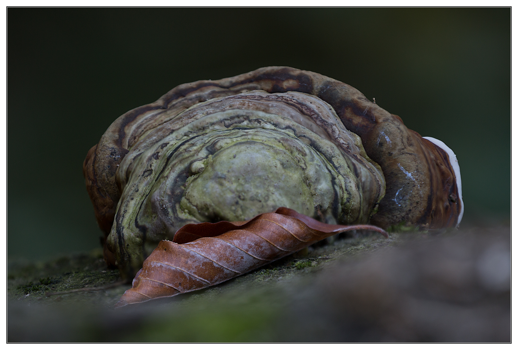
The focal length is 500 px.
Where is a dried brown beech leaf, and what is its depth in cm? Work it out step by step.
Position in the image: (225, 252)
Edges: (118, 302), (379, 228)
Size in pixels = sqrt((379 - 118)^2 + (302 - 228)^2) = 271 px
True size: about 7.0 cm
Depth = focal length * true size / size in pixels = 500 * 7.0 / 271 = 12.9 cm
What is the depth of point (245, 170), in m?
0.148
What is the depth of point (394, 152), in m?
0.188
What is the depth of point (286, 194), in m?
0.148
